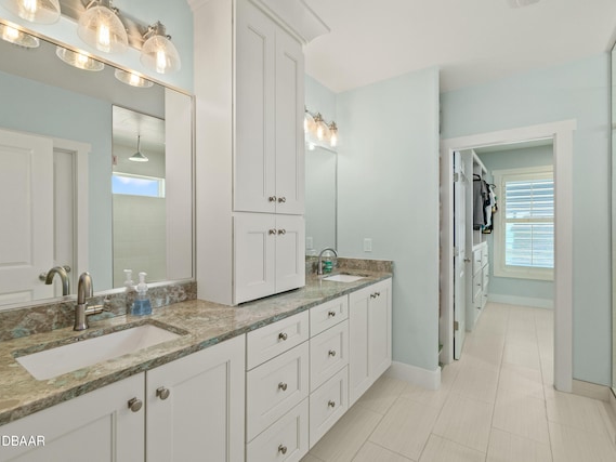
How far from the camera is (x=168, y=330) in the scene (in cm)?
126

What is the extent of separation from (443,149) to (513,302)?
3.55m

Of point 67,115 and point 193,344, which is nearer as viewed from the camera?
point 193,344

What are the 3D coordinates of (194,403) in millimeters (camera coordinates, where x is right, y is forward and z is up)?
(-396, 1069, -599)

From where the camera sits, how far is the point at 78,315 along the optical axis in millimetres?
1178

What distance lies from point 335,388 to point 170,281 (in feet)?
3.71

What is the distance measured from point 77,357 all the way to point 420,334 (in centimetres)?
231

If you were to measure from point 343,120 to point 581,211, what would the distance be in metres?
2.03

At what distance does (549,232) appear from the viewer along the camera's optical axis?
481 centimetres

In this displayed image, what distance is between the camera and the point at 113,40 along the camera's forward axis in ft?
4.40

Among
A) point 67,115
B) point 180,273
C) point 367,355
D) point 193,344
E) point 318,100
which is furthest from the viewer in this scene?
point 318,100

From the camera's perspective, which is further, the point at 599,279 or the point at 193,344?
the point at 599,279

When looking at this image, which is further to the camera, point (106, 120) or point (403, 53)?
point (403, 53)

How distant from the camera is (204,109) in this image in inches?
65.6

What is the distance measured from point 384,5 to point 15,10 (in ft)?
5.69

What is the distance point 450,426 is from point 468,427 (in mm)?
106

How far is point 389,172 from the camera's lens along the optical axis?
8.84 ft

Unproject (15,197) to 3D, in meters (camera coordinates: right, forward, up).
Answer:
(-1.07, 1.12, 0.12)

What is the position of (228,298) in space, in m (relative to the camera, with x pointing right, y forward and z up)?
(-0.40, 1.56, -0.34)

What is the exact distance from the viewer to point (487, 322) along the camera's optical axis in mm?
4137

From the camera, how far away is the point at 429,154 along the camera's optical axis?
2489mm

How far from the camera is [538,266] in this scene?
4.87m

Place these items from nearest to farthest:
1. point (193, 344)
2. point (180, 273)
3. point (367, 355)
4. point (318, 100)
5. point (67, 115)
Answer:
point (193, 344) → point (67, 115) → point (180, 273) → point (367, 355) → point (318, 100)
